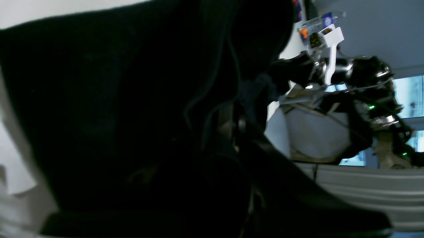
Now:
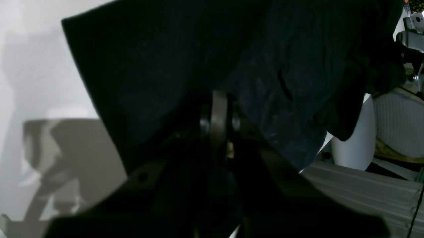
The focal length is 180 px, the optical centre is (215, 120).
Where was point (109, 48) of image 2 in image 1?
[79, 53]
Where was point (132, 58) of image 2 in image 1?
[101, 63]
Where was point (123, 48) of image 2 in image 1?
[93, 54]
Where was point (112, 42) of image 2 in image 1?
[82, 48]
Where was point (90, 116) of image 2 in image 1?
moved
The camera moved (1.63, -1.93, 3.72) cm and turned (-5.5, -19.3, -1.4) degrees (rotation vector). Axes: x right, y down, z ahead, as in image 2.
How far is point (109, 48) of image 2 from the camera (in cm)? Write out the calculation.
Same point in image 1: (79, 53)
Lens distortion: small
With the camera's turn undone = (79, 53) rotated by (5.5, 19.3, 1.4) degrees = (156, 43)
Disparity in x = 156 - 109 = 47 px
Pixels from centre = 156 - 215 = -59 px
Depth = (focal length × move right - pixels from centre × move ahead) / disparity = (180 × 1.63 - (-59) × 3.72) / 47 = (293.4 - (-219.48)) / 47 = 512.88 / 47 = 10.9 cm
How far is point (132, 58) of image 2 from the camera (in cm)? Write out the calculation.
Same point in image 1: (101, 63)
Lens distortion: small
With the camera's turn undone = (101, 63) rotated by (5.5, 19.3, 1.4) degrees = (172, 51)
Disparity in x = 172 - 132 = 40 px
Pixels from centre = 172 - 215 = -43 px
Depth = (focal length × move right - pixels from centre × move ahead) / disparity = (180 × 1.63 - (-43) × 3.72) / 40 = (293.4 - (-159.96)) / 40 = 453.36 / 40 = 11.3 cm
